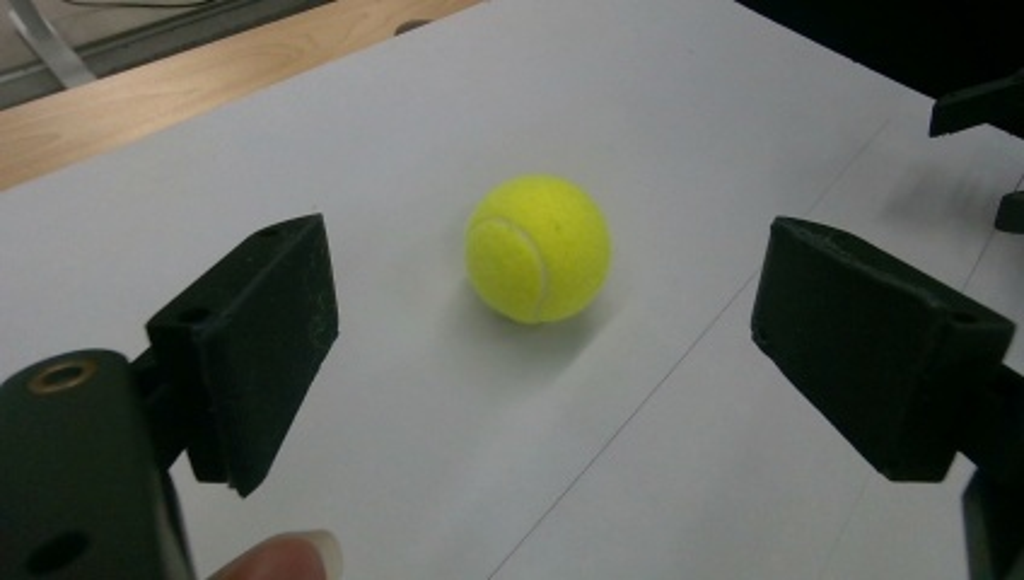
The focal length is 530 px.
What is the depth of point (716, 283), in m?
0.285
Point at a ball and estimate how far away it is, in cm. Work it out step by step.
Location: (539, 250)
Opposite edges: (539, 175), (539, 322)
Size in the image = 322 - 175 = 147 px
Real size ≈ 6.3 cm
Depth = focal length * real size / size in the image = 530 * 6.3 / 147 = 22.7 cm
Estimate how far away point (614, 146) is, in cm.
34.2
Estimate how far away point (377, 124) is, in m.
0.328
